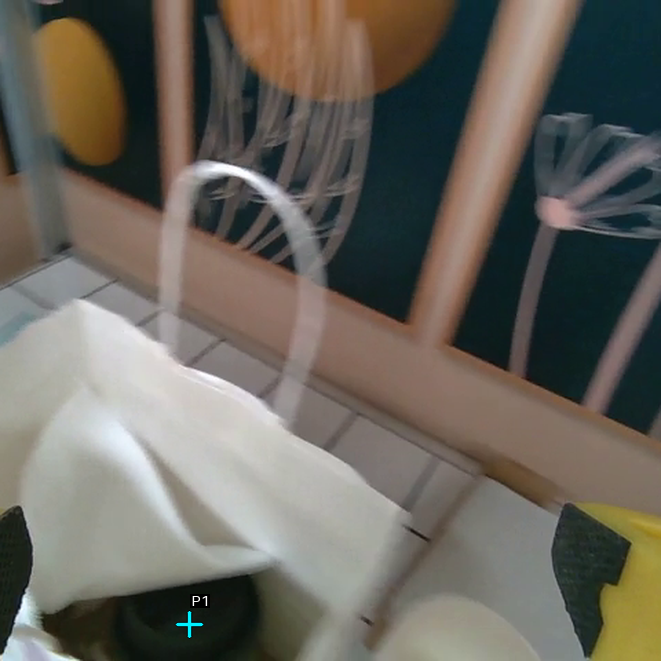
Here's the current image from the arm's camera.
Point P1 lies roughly 25.2 centimeters from the fingertips.
